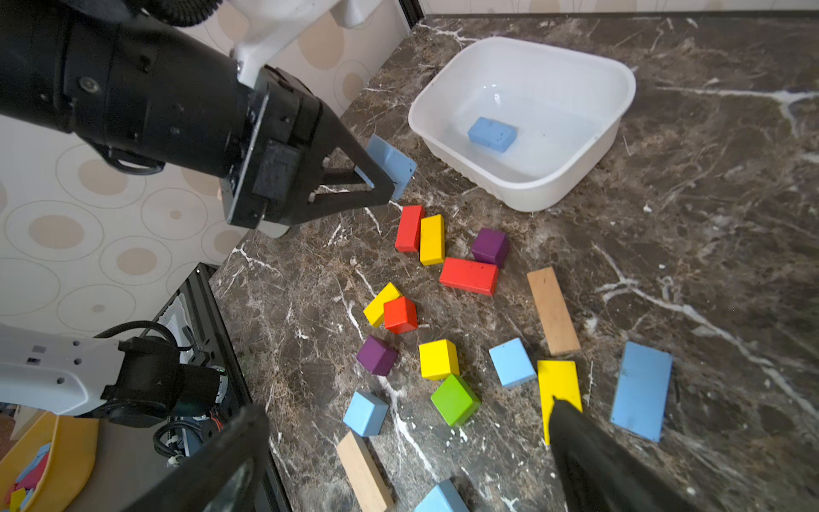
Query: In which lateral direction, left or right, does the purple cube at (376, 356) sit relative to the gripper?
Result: My answer: left.
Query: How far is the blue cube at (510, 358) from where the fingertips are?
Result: The blue cube at (510, 358) is 184 millimeters away.
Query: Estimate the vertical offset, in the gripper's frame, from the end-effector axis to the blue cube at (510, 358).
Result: The up/down offset of the blue cube at (510, 358) from the tool axis, in the tool frame, is 101 millimeters down.
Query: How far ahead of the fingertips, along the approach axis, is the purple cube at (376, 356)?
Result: Roughly 171 millimeters.
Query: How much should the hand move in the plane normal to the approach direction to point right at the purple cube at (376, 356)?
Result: You'd move 36 millimeters to the left and 146 millimeters down.
